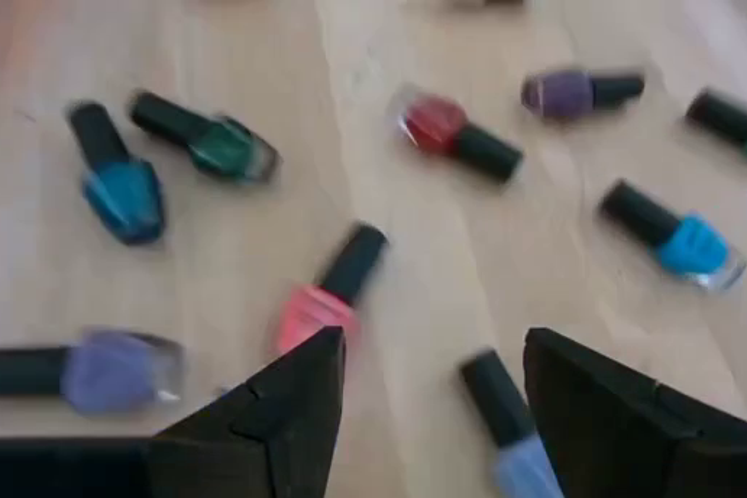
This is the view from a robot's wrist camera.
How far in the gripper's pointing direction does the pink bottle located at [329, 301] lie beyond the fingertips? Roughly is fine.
It's 5 centimetres.

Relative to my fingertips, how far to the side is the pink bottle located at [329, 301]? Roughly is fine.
Roughly 3 centimetres to the left.

